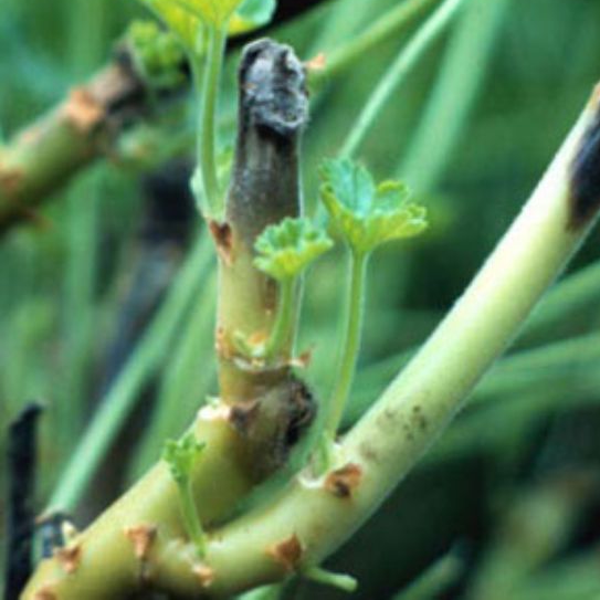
[request] Report the depth value at the young green leaf seen at (183, 481). No need to be exact. Spell it out.
[reply] Thirty-one centimetres.
[request] Which of the thick pale green stem seen at (417, 386) and the point at (156, 67) is the camera farther from?
[reply] The point at (156, 67).
[request] camera to the point at (235, 420) distance pls
No need to be exact. Spell it out.
[reply] Thirty-one centimetres.
[request] Could you estimate how far the point at (546, 264) is from the camera? No need to be exact. Spell it out.
[reply] Thirty-one centimetres.
[request] Where along the depth axis is the point at (214, 500), counting from the camera? No need to be exact. Spell it out.
[reply] Thirty-two centimetres.
[request] Let me check the distance from the point at (156, 67) to the thick pale green stem seen at (417, 386). No need to be exact. Spell it out.
[reply] Fifteen centimetres.
